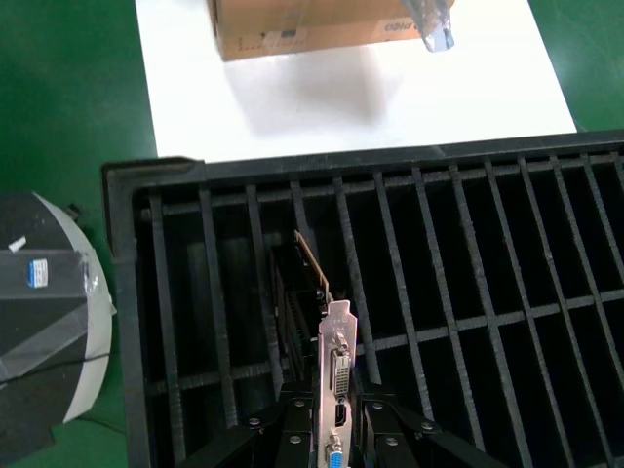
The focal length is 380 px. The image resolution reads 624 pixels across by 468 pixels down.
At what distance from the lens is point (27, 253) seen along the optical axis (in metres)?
0.77

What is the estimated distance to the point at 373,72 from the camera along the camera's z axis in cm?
53.1

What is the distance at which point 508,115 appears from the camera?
1.813 ft

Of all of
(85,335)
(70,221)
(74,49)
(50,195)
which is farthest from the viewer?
(74,49)

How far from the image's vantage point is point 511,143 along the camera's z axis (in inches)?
14.26

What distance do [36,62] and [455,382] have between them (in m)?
1.24

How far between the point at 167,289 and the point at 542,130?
556 millimetres

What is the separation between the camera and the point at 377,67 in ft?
1.75

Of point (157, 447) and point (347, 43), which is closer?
point (157, 447)

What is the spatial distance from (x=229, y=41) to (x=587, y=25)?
1.85m

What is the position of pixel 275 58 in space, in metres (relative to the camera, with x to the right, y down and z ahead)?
(-0.052, -0.238, 0.510)

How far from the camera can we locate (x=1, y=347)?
0.73m

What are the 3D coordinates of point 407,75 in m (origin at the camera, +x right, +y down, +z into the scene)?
(0.132, -0.228, 0.539)

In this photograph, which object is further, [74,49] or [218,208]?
[74,49]

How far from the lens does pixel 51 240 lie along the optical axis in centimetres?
78.9

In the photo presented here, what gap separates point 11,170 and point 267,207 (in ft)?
3.10

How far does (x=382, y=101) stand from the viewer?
523 mm

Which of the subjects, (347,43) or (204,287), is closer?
(204,287)

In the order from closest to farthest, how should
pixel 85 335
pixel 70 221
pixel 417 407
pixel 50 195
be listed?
pixel 417 407, pixel 85 335, pixel 70 221, pixel 50 195

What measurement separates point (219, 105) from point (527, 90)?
0.45 m

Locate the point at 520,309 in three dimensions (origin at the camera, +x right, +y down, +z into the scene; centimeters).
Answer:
(19.1, 6.8, 35.2)

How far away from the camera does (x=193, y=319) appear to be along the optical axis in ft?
1.24

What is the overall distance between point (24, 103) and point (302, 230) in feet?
3.39
